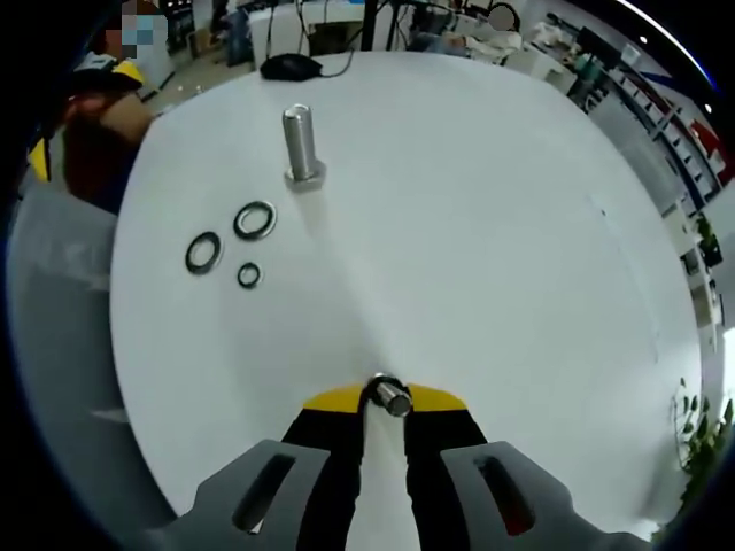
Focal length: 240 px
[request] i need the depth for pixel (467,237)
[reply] 0.178 meters
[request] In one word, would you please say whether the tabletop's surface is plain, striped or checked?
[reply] Plain
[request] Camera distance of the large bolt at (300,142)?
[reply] 0.140 meters
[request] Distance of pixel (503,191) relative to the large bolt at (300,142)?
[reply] 0.187 meters
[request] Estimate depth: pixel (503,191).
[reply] 0.204 meters
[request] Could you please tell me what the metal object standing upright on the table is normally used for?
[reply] It is normally used to fasten parts together.
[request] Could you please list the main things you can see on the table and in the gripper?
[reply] There are three metal rings, an upright bolt and a black object with a cable on the table, and a small metal bolt-like part in the gripper.
